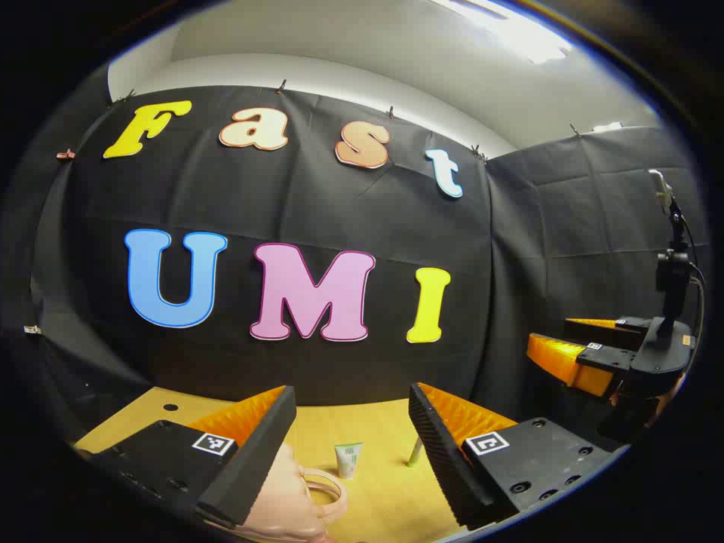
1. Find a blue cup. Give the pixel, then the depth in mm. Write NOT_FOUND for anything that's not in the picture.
NOT_FOUND
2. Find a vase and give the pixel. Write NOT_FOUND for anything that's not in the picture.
NOT_FOUND
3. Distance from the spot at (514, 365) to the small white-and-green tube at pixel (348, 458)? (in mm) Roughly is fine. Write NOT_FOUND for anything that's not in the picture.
Straight line: 820 millimetres.
